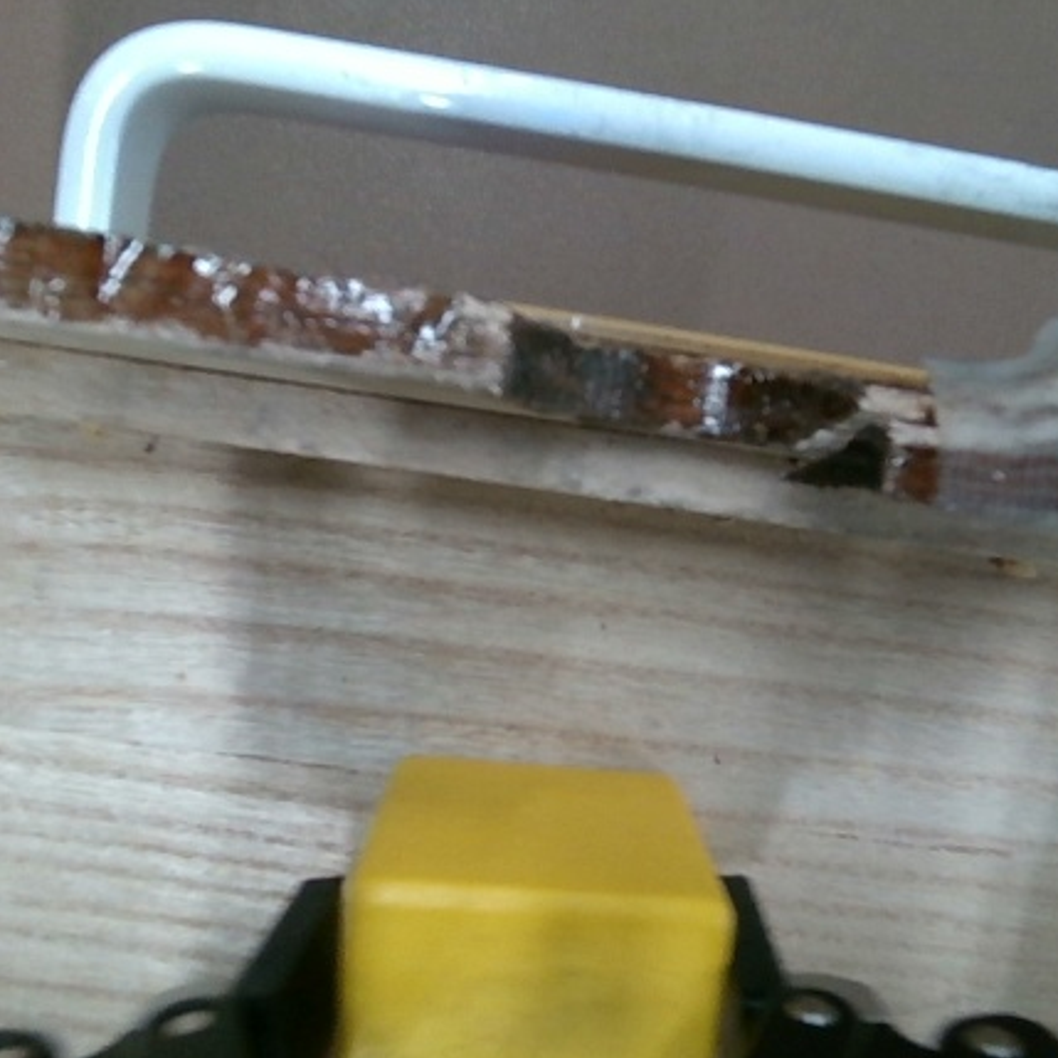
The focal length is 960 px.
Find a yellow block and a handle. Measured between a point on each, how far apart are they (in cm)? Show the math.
Yellow block: pixel (541, 923), depth ≈ 12.1 cm
Handle: pixel (164, 75), depth ≈ 11.9 cm
Offset in the image plane ≈ 11.7 cm
Depth offset = 12.1 - 11.9 = 0.2 cm
Straight-line distance = √(offset in the image plane² + depth offset²) = √(11.7² + 0.2²) = 11.7 cm
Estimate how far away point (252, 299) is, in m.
0.090
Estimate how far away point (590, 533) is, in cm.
16.3
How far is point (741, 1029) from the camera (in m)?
0.120
